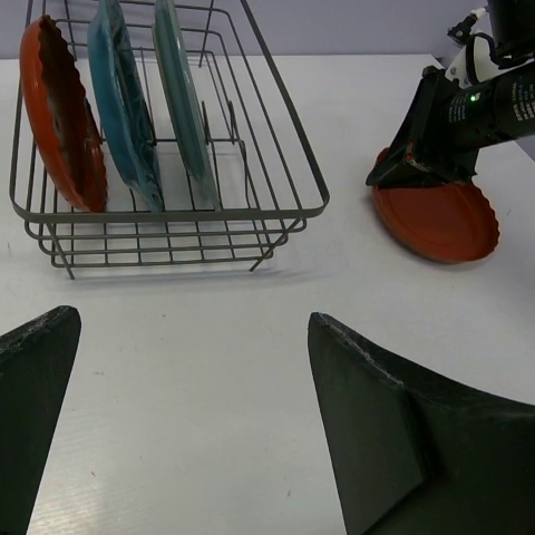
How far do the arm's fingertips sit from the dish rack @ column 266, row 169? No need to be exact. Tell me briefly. The gap is 416 mm.
